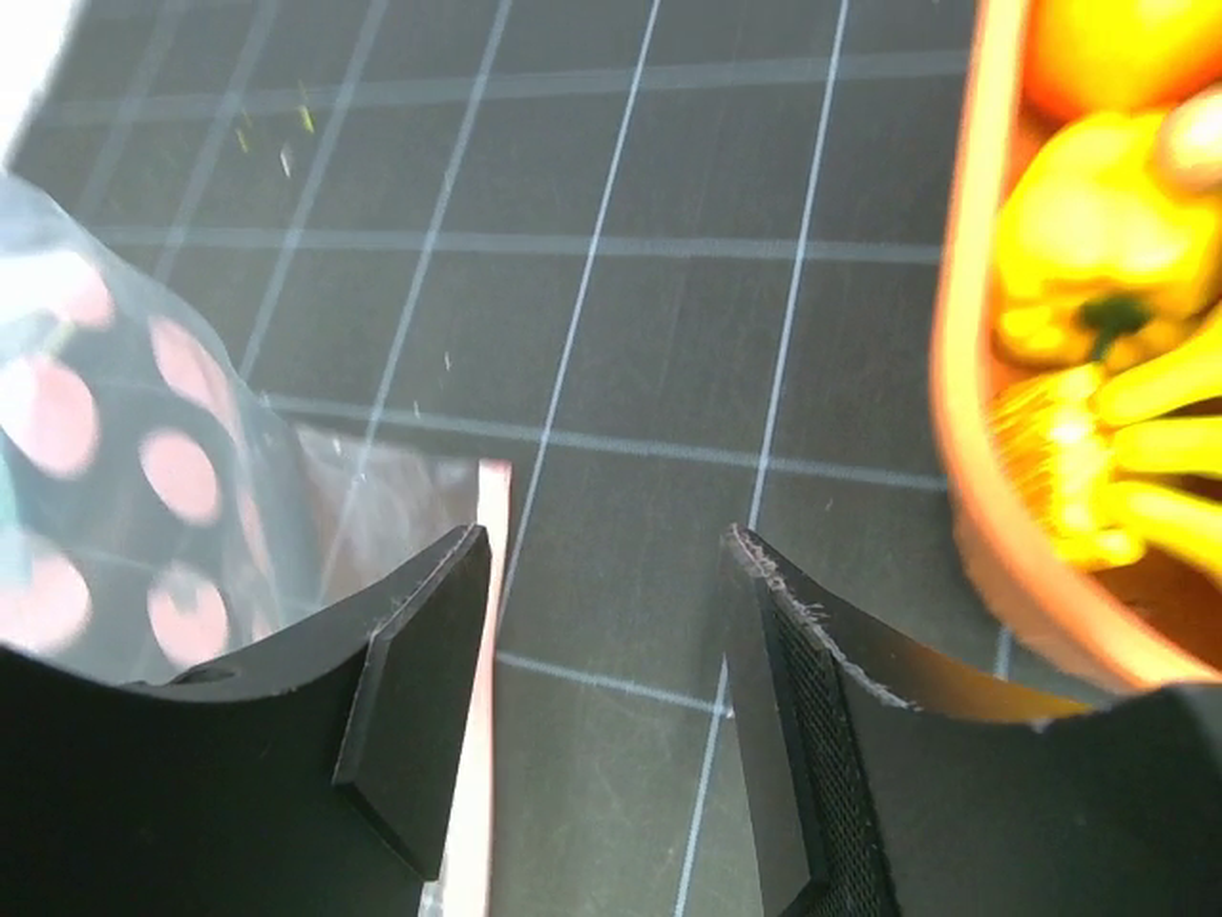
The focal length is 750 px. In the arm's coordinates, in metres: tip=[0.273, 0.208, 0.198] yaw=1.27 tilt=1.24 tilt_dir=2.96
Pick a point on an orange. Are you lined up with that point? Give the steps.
Orange: pixel (1127, 56)
Going straight down, the gripper lands at: (751, 641)
Error right in the image ≈ 0.152 m
Error up in the image ≈ 0.179 m
Image right, in the arm's axes = (cos(yaw), sin(yaw)) = (cos(1.27), sin(1.27)) = (0.296, 0.955)
Image up, in the arm's axes = (-sin(yaw), cos(yaw)) = (-0.955, 0.296)
Move = error right × image right + error up × image up = 0.152 × (0.296, 0.955) + 0.179 × (-0.955, 0.296) = (-0.126, 0.198) m
Target = tip + move = (0.273, 0.208) + (-0.126, 0.198) = (0.147, 0.406) m
Distance to move = √((-0.126)² + 0.198²) = 0.235 m
Lined up (within 0.02 m)? 0.235 ≥ 0.02, so no
